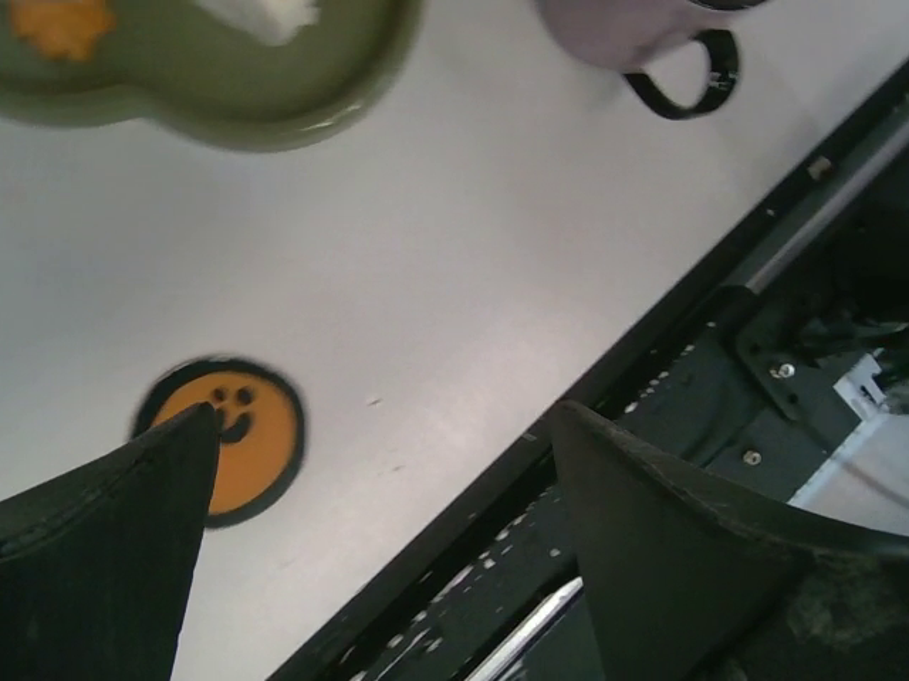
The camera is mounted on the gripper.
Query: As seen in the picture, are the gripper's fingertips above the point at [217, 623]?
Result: yes
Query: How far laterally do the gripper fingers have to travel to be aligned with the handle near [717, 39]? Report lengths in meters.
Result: 0.138 to the right
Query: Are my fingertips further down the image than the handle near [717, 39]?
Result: yes
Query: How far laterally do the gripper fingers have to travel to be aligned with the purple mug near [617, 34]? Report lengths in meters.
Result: 0.108 to the right
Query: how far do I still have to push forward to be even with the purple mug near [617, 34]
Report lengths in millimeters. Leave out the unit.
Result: 212
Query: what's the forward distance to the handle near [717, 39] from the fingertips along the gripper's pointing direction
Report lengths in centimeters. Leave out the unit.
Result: 17.7
